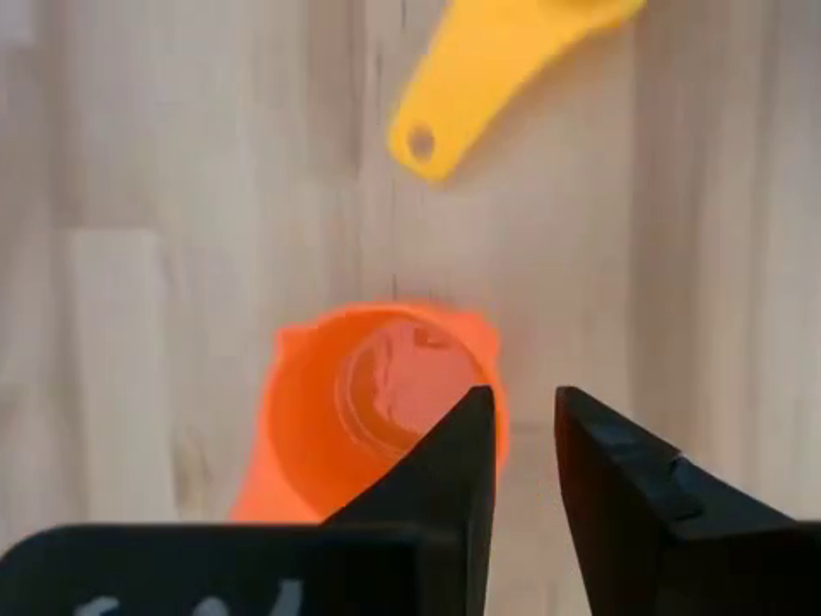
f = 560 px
Q1. 50 millimetres forward along the gripper axis — would that still leave it short of the orange cup @ (373, 402)?
A1. Yes.

Q2. So is the orange cup @ (373, 402) left of the fingers, or right of them?
A2. Left.

